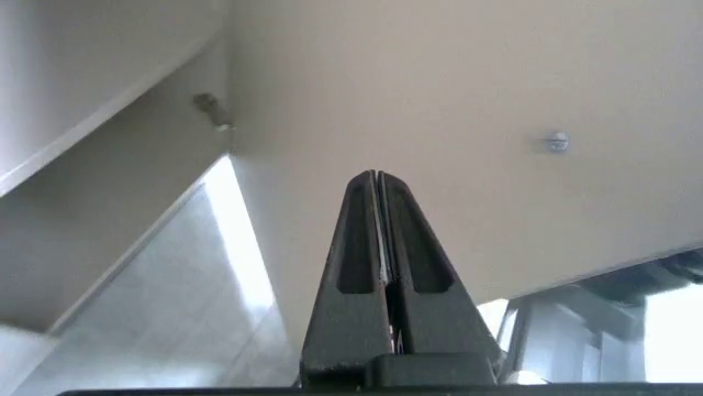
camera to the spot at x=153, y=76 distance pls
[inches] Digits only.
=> 14
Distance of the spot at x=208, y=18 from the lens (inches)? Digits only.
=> 16
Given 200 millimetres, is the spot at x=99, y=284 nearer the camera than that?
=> Nope
